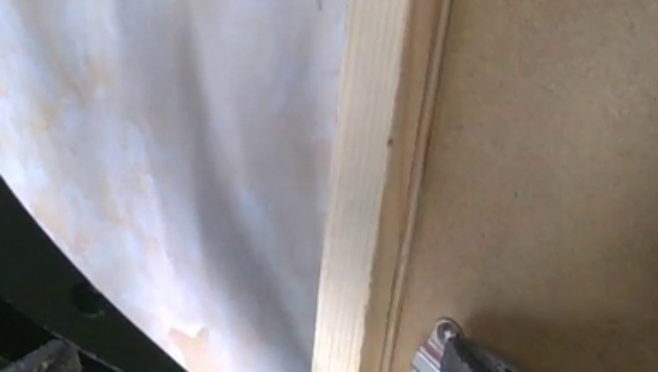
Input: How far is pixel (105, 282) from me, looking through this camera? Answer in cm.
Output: Close to 30.6 centimetres.
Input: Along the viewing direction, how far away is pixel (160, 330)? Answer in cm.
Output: Depth: 27.8 centimetres.
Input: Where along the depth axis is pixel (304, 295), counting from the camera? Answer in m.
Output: Estimated at 0.201 metres.
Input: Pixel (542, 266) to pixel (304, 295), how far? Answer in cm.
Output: Around 8.3 centimetres, point to point.
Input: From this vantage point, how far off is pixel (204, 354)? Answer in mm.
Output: Depth: 255 millimetres.
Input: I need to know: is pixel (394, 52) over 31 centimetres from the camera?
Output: no
